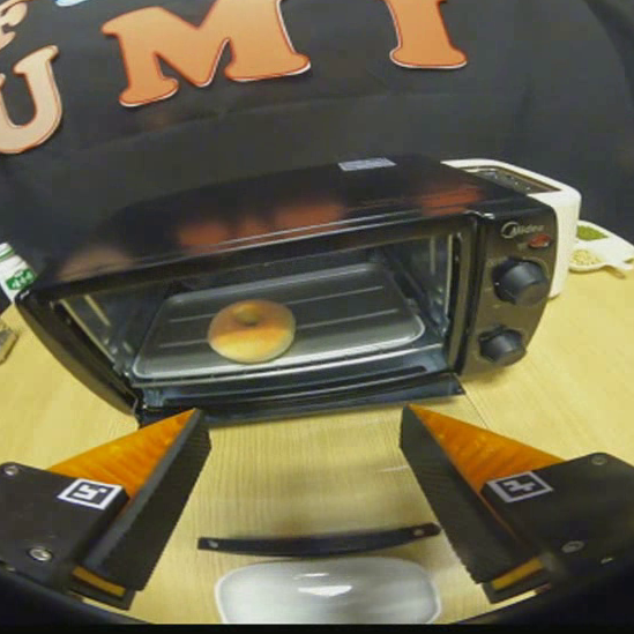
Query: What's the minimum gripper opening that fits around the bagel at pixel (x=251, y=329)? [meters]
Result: My estimate is 0.069 m.
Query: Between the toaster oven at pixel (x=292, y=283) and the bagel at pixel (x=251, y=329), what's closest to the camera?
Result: That's the bagel.
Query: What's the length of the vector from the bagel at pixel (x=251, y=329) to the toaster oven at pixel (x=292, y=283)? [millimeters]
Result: Roughly 123 mm.
